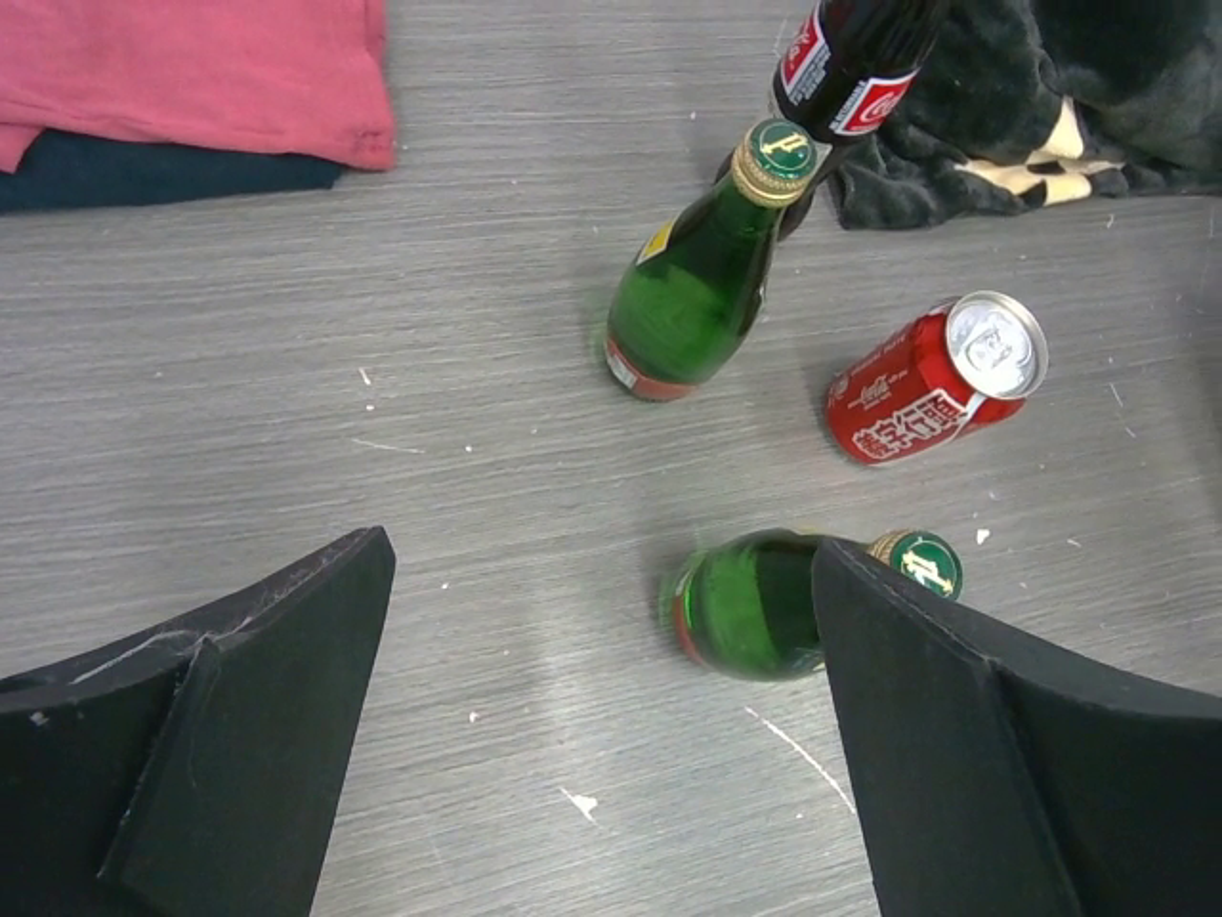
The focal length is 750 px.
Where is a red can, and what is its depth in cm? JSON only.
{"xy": [961, 371], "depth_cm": 33.9}
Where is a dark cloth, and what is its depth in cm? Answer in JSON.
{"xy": [1041, 104], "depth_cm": 46.8}
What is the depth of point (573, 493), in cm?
40.6
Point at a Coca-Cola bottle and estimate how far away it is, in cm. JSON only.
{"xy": [846, 71], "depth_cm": 33.4}
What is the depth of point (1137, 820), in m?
0.06
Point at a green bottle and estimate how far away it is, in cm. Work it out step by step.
Location: (690, 297)
Edges: (664, 225), (762, 291)
Size in pixels = √((762 - 664)² + (291 - 225)²) = 118 px
Actual size ≈ 5.1 cm
Depth = focal length × actual size / size in pixels = 750 × 5.1 / 118 = 32.4 cm
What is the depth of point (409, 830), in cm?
34.9
